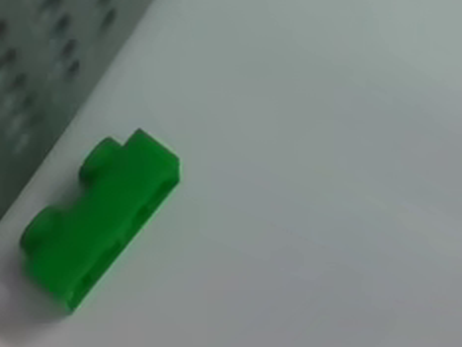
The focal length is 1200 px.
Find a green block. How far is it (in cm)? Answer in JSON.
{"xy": [95, 219], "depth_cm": 20.7}
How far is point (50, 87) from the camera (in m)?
0.185
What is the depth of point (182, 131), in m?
0.225
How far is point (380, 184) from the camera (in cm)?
22.3
